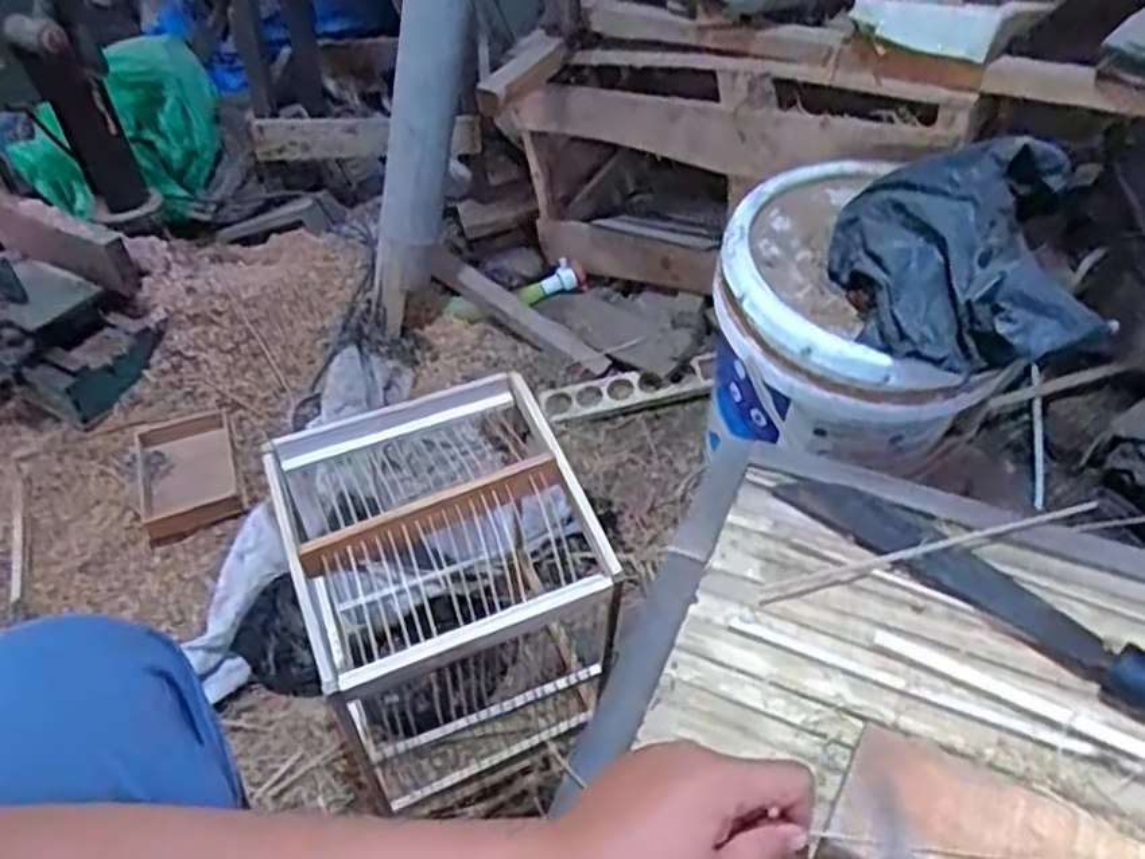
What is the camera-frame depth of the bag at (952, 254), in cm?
78.2
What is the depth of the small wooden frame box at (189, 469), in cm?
112.6
